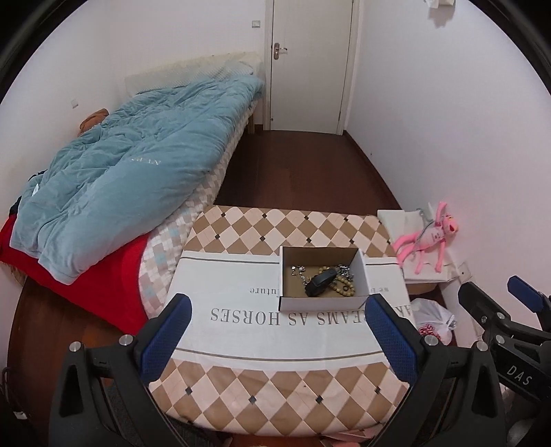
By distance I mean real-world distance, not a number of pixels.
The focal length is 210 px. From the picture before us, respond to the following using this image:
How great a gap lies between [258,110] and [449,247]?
2163 millimetres

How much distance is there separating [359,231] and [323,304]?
280 millimetres

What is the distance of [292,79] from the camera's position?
5.787 ft

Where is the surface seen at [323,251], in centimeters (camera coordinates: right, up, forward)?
(10.2, -3.8, 45.3)

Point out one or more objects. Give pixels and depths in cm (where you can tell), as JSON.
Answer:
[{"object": "white printed cloth", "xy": [220, 279], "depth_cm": 46.1}, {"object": "white plastic bag", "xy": [434, 318], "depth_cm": 65.4}, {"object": "wooden bead bracelet", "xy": [344, 288]}, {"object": "checkered table", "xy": [276, 395], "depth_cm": 29.7}, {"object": "black band", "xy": [320, 283]}, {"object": "blue quilt", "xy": [138, 165], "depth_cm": 46.4}]

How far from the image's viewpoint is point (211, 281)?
45.6 centimetres

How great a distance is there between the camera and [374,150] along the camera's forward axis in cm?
157.2

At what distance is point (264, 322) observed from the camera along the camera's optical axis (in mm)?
399

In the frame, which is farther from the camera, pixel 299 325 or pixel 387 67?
pixel 387 67

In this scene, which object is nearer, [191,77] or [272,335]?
[272,335]

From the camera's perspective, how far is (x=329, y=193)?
1442 millimetres

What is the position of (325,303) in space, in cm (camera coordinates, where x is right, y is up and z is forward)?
(9.3, -13.5, 38.5)

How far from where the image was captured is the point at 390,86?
3.653 ft

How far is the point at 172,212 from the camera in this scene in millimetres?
540

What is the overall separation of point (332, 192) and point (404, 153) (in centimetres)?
59.7

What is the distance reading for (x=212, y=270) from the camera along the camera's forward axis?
0.475 metres

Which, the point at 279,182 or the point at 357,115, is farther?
the point at 357,115

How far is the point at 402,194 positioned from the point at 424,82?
775 millimetres
